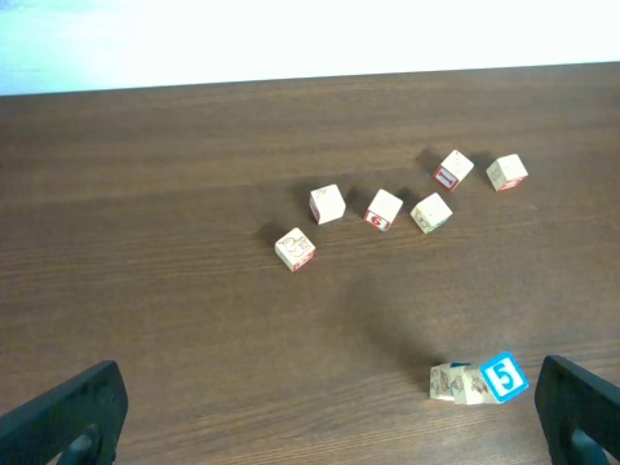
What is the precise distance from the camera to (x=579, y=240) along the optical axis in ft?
1.63

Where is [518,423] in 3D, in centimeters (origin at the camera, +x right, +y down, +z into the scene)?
(21.4, 19.6, 41.5)

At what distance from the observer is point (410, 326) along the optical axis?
446 millimetres

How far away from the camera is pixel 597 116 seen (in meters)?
0.57

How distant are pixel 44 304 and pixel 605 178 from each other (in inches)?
26.89

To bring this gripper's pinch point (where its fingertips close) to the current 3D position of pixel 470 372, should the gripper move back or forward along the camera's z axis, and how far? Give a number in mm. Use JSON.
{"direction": "forward", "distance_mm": 249}

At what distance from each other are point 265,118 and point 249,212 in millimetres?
131

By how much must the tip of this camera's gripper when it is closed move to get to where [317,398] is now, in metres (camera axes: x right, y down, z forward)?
(0.003, 0.130, 0.319)

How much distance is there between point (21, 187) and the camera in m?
0.48

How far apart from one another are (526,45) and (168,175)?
1.645 ft

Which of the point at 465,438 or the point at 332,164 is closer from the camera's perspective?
the point at 465,438

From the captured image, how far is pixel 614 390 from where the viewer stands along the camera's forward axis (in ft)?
0.24

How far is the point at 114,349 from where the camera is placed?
420 millimetres

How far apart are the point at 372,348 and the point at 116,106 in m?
0.42

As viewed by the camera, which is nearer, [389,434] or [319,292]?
[389,434]

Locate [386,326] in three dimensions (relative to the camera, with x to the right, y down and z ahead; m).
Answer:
(0.083, 0.100, 0.444)

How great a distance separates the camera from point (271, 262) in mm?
463

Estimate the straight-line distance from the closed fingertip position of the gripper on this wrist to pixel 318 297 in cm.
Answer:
35.8

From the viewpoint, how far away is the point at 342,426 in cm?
40.5

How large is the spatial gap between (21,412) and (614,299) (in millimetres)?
574

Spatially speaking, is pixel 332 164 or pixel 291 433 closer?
pixel 291 433

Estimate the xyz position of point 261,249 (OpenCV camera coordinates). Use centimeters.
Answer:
(-5.3, 1.9, 46.7)

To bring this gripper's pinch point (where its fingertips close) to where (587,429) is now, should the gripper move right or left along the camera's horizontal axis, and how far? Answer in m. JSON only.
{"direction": "right", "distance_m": 0.047}

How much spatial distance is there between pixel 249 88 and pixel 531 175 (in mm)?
383

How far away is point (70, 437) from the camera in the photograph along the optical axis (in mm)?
78
